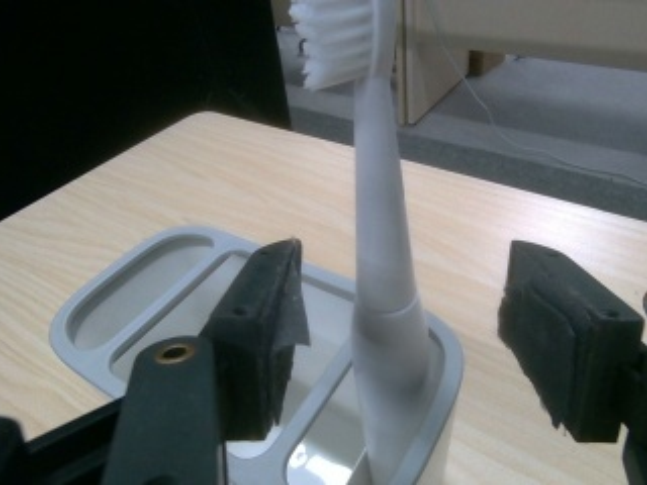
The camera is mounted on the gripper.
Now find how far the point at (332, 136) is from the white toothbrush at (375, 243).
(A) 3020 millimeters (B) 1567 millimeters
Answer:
B
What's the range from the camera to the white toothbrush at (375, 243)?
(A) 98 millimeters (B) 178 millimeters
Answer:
A
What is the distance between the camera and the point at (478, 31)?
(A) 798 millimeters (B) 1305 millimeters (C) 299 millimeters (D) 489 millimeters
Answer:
B
